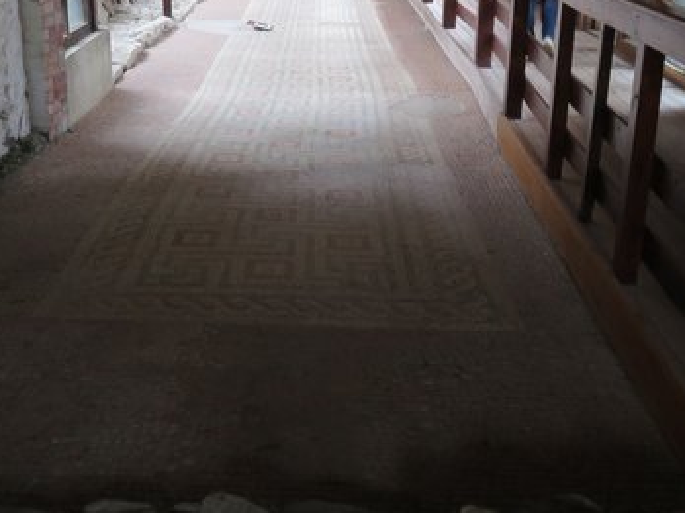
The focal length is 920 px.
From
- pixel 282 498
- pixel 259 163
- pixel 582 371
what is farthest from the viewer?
pixel 259 163

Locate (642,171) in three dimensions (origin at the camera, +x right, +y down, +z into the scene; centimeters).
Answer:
(102, -29, 317)

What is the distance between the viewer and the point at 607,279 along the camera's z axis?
3530 mm

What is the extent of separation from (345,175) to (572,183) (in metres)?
1.32

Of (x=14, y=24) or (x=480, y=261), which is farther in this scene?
(x=14, y=24)

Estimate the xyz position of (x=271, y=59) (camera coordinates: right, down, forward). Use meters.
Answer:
(-0.68, -1.86, 8.61)

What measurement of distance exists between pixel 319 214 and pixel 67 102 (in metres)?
2.42

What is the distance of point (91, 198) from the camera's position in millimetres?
4903

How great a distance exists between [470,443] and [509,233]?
5.81ft

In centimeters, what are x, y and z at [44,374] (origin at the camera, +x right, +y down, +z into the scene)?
(-105, 41, 324)

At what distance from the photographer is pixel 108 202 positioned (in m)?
4.84

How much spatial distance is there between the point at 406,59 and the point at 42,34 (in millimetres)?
3865

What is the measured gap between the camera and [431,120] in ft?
21.2

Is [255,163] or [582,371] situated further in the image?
[255,163]

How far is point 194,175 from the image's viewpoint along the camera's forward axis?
5235mm

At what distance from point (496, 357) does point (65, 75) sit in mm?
3913

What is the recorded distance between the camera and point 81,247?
428cm

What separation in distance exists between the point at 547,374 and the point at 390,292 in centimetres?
80

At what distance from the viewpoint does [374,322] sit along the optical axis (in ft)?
11.9

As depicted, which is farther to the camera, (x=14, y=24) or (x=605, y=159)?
(x=14, y=24)

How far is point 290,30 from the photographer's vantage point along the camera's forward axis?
10231mm

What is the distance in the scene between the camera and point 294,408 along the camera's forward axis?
3.07 metres

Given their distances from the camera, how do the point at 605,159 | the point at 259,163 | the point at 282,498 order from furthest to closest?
the point at 259,163 > the point at 605,159 > the point at 282,498
